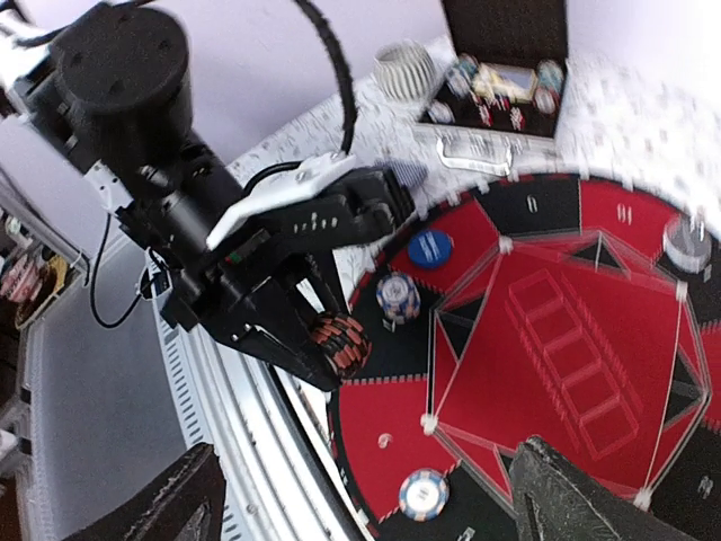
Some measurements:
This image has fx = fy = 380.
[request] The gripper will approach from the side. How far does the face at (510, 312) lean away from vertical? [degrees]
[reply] 90
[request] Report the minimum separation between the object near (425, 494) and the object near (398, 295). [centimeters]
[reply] 14.9
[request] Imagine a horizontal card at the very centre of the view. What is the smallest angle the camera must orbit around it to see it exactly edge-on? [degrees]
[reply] 52
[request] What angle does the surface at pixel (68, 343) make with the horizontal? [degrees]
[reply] 0
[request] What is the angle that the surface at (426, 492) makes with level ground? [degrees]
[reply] 2
